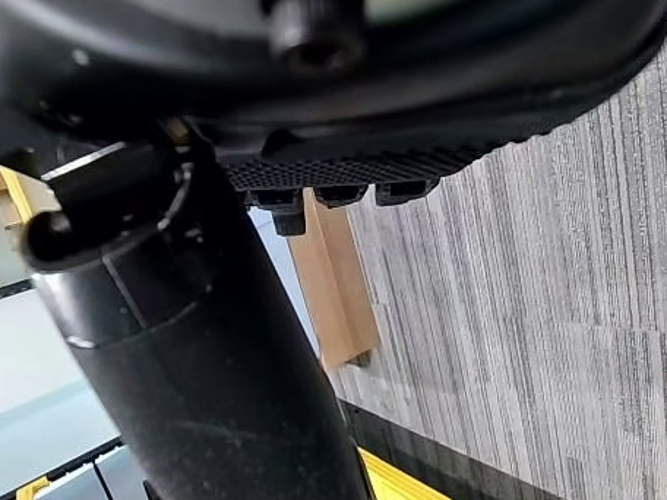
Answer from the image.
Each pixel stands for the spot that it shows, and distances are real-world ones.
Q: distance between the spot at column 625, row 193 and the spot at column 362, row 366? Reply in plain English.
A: The Euclidean distance from the spot at column 625, row 193 to the spot at column 362, row 366 measures 30.1 inches.
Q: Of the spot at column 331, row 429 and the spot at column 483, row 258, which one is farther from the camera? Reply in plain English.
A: Given the spot at column 483, row 258 and the spot at column 331, row 429, the farther one from the lens is the spot at column 483, row 258.
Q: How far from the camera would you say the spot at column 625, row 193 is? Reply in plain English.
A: The range from the camera to the spot at column 625, row 193 is 24.7 inches.
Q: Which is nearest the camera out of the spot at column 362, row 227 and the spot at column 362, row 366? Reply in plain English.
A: Between the spot at column 362, row 227 and the spot at column 362, row 366, the one more in the foreground is the spot at column 362, row 227.
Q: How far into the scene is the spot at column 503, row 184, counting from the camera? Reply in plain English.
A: The camera's distance to the spot at column 503, row 184 comes out to 29.7 inches.
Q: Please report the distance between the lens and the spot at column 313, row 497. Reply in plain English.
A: Looking through the camera, the spot at column 313, row 497 is about 2.6 inches away.
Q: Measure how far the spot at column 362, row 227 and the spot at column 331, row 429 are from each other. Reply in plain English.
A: The estimated distance from the spot at column 331, row 429 to the spot at column 362, row 227 is 38.5 inches.
